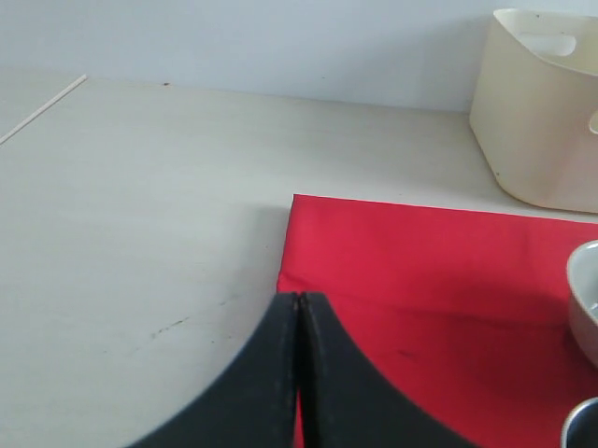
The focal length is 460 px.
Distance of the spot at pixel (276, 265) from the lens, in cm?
38.0 centimetres
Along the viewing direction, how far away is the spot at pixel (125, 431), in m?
0.263 metres
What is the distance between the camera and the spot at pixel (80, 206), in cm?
43.1 centimetres
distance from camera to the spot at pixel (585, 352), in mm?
308 millimetres
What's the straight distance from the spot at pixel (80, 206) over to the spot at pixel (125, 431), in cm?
23.5 centimetres
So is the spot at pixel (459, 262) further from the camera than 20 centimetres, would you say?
yes
